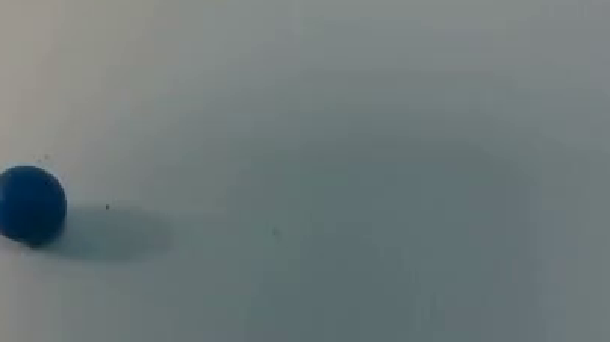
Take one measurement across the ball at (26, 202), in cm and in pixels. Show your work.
Actual span ≈ 4.4 cm
Edge pixels: (26, 165), (26, 245)
Apparent span = 245 - 165 = 80 px
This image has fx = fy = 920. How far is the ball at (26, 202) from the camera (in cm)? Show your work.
Depth = focal length * actual span / apparent span = 920 * 4.4 / 80 = 50.6 cm
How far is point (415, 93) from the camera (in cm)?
60.4
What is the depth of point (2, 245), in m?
0.521
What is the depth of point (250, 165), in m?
0.561
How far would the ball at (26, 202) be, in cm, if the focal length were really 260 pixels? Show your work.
Depth = focal length * actual span / apparent span = 260 * 4.4 / 80 = 14.3 cm
